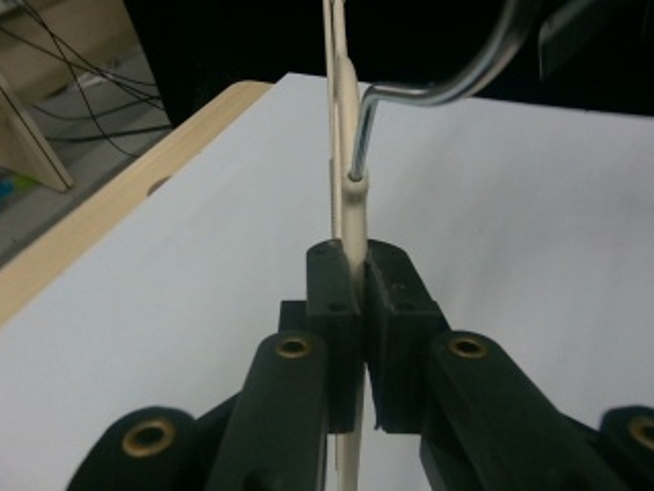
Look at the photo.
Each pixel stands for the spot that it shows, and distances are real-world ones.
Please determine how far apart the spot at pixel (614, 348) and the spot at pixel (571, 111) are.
283 mm.
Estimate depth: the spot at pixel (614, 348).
292 mm.
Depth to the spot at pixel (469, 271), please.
348 mm.
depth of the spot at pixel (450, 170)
432 mm.
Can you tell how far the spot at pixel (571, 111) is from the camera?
470 mm.
